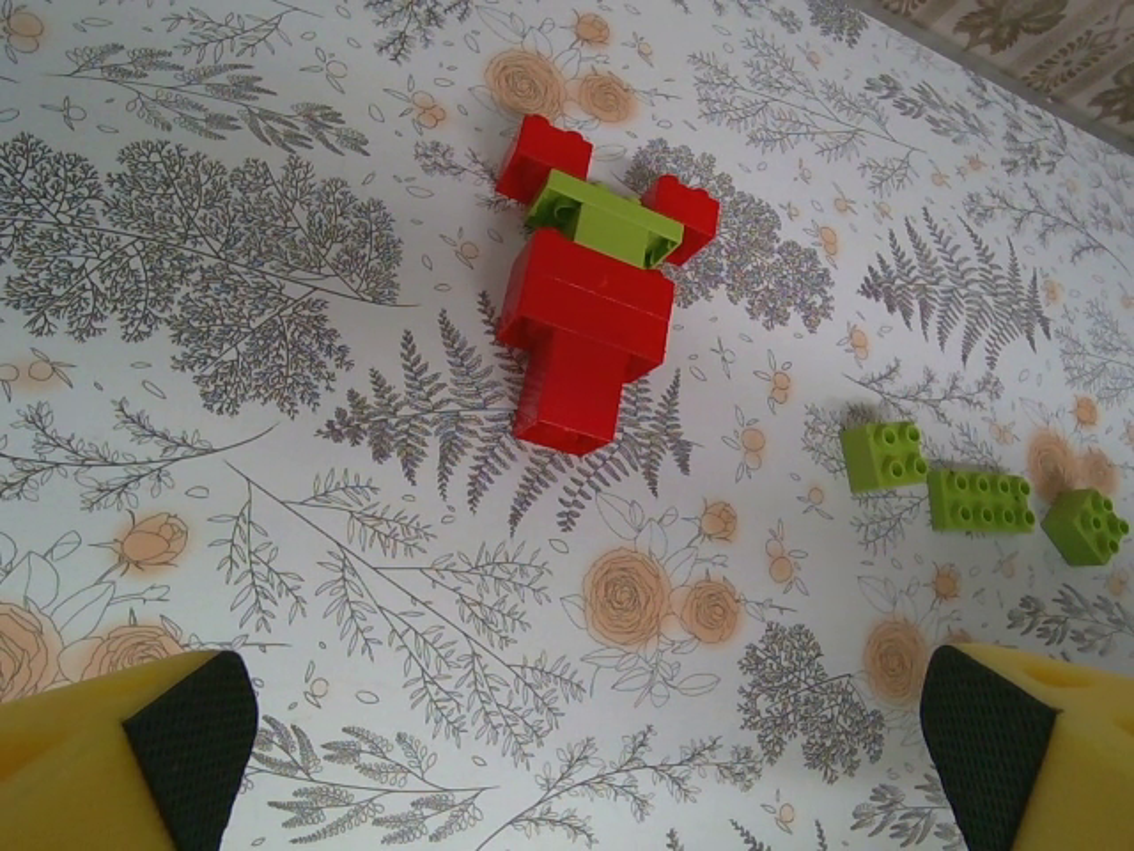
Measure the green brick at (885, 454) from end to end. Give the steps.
Actual size ≈ 3.5 cm
Edge pixels: (846, 461), (919, 449)
Size in the image = √((919 − 846)² + (461 − 449)²) = 74 px
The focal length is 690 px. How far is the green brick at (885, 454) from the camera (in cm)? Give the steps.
Distance = focal length × actual size ÷ size in the image = 690 × 3.5 ÷ 74 = 32.6 cm
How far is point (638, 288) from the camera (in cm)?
28.2
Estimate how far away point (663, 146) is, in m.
0.348
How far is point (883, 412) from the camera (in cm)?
36.4
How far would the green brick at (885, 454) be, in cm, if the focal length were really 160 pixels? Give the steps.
Distance = focal length × actual size ÷ size in the image = 160 × 3.5 ÷ 74 = 7.6 cm
